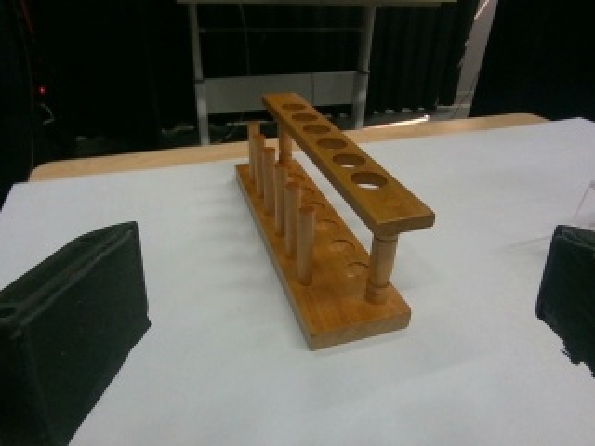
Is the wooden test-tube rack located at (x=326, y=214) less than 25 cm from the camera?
No
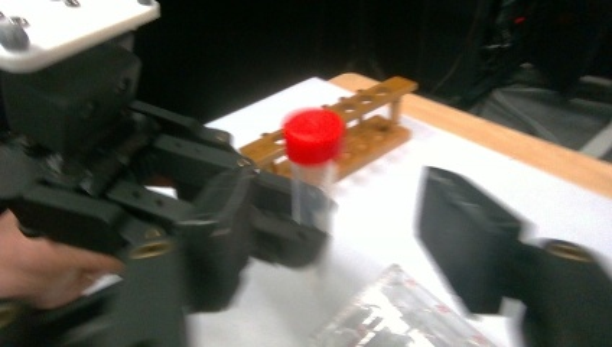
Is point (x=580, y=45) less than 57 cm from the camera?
No
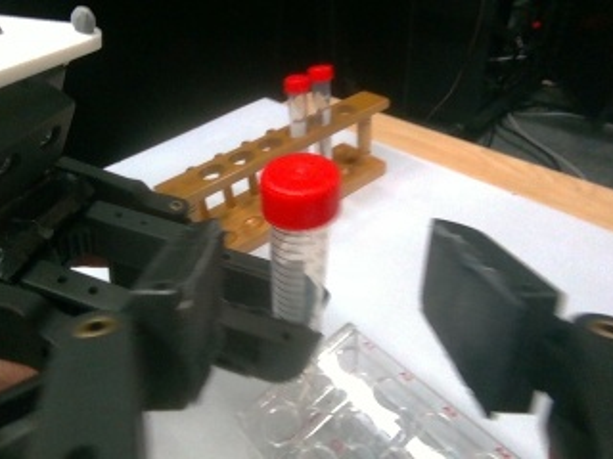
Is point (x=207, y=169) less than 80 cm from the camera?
Yes
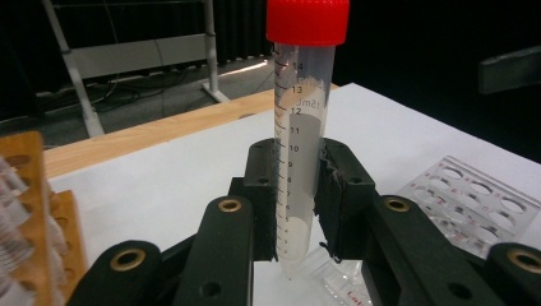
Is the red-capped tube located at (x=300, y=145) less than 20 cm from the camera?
Yes
